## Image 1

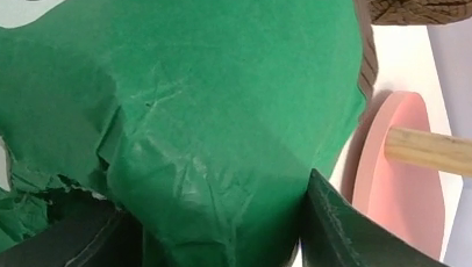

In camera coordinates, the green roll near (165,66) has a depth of 0.102 metres.
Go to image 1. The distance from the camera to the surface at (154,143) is 0.095 metres.
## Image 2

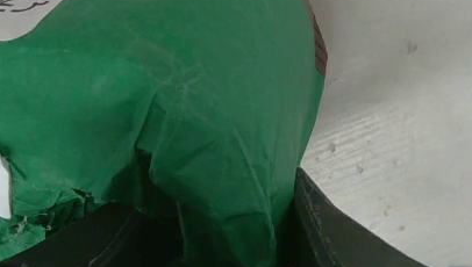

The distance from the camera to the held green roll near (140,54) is 0.097 metres.
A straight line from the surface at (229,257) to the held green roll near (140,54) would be 0.047 metres long.
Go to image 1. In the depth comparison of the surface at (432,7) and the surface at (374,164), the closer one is the surface at (432,7).
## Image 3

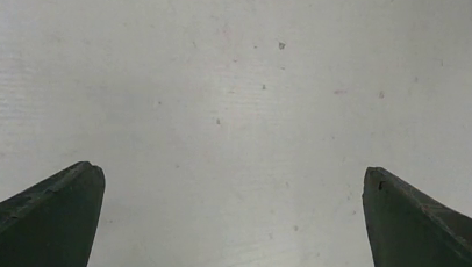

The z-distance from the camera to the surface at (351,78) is 0.350 metres.
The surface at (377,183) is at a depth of 0.133 metres.
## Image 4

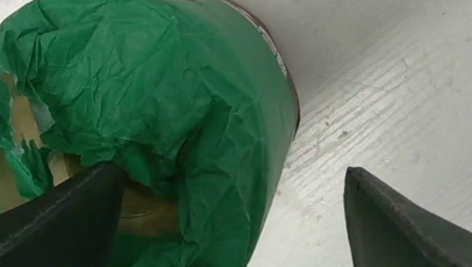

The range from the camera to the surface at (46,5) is 0.151 metres.
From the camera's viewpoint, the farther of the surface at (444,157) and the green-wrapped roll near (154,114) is the surface at (444,157).
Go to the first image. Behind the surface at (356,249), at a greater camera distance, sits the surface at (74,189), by 0.024 metres.
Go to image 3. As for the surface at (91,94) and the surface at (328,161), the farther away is the surface at (328,161).
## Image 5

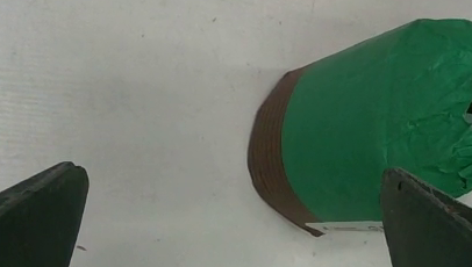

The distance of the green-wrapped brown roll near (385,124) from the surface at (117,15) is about 0.162 metres.
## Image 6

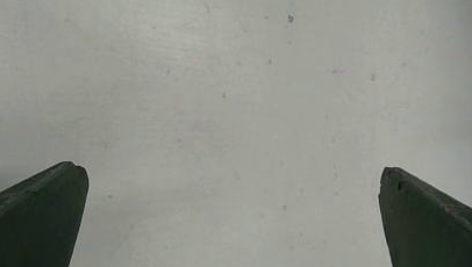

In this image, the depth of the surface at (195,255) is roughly 0.266 metres.
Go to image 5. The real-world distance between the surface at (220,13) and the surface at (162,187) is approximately 0.120 metres.
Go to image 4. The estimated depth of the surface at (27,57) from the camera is 0.142 metres.
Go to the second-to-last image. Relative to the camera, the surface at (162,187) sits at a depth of 0.294 metres.
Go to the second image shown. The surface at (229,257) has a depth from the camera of 0.109 metres.
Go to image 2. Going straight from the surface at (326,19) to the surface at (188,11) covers 0.123 metres.
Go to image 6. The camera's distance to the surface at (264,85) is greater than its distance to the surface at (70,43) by 0.077 metres.
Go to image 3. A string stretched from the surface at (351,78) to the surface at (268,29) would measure 0.076 metres.
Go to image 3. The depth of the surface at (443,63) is 0.409 metres.
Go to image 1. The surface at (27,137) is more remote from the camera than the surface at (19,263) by 0.028 metres.
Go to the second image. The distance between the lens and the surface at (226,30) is 0.117 metres.
